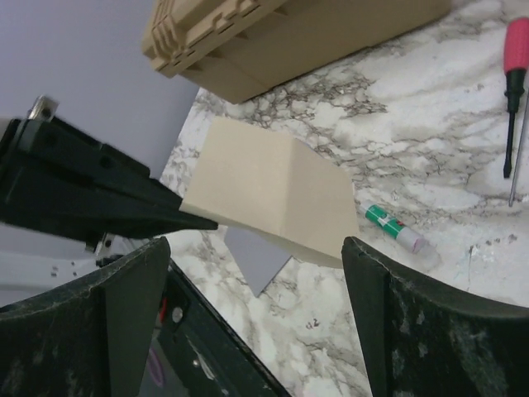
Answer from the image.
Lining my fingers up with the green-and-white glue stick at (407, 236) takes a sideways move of 15.3cm right.
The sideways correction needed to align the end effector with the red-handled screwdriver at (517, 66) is 25.1cm right.
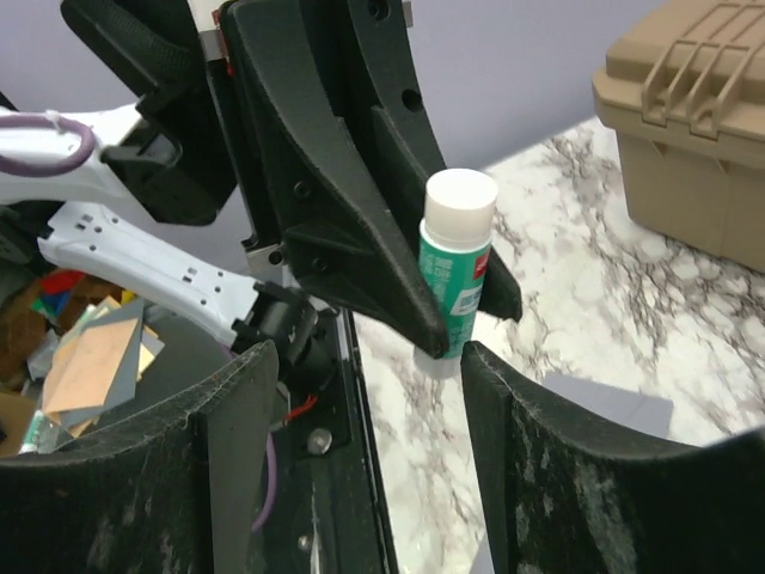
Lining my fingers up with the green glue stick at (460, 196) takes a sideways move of 2.4cm right.
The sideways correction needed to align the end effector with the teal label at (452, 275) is 2.4cm right.
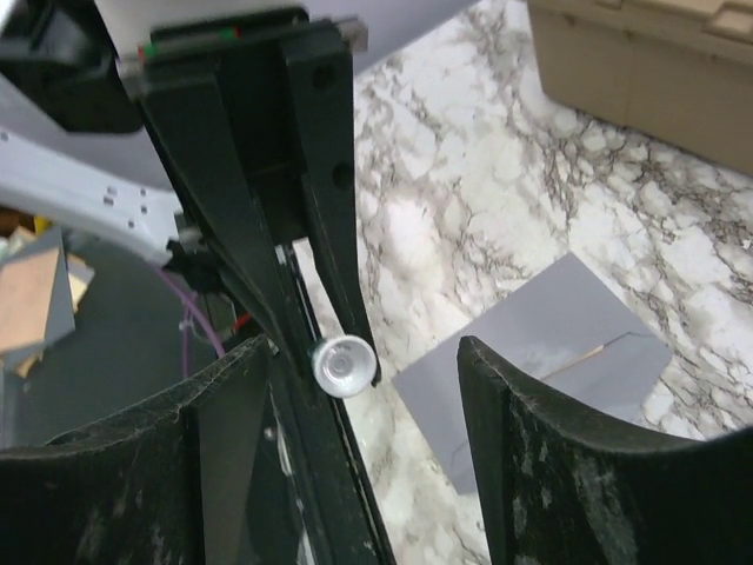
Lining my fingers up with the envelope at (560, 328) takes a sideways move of 17.4cm right.
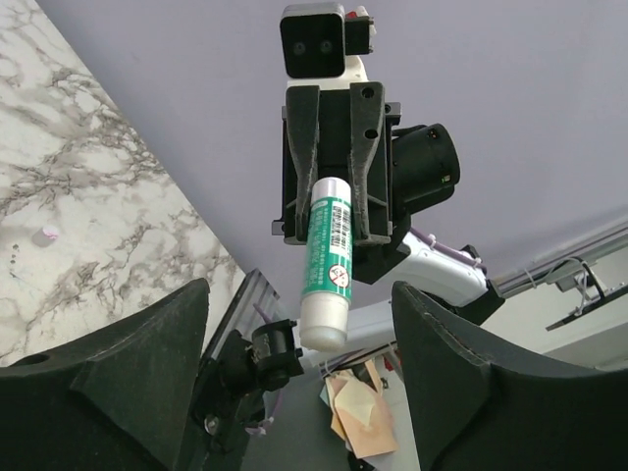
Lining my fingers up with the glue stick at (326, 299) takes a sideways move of 1.0cm right.
